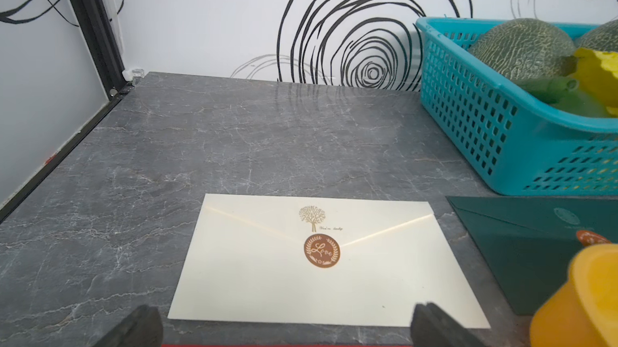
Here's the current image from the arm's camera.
(1) Along the approach axis only, how far from the fingertips to the white envelope located at (318,273)? (Unit: metres) Answer in a sentence.
Solution: Ignoring sideways offset, the white envelope located at (318,273) is ahead of the fingertips along the gripper's axis by 0.088 m.
(2) Estimate the left/right move needed to align the gripper with the white envelope located at (318,273). (Unit: metres) Answer in a sentence.
Solution: The horizontal offset in the image from the tool tip to the white envelope located at (318,273) is 0.026 m to the right.
(3) For a student exercise: find the displacement, in the gripper frame, from the fingertips to the storage box located at (591,315). (Unit: metres) Answer in a sentence.
Solution: To bring the fingertips to the storage box located at (591,315), the gripper must move 0.153 m to the right, 0.037 m down and 0.025 m forward.
(4) Where is the teal lattice basket located at (507,151) left-right relative to the gripper fingers, and how far? (Unit: metres) Answer in a sentence.
Solution: Centering the tool tip on the teal lattice basket located at (507,151) calls for a sideways translation of 0.208 m to the right.
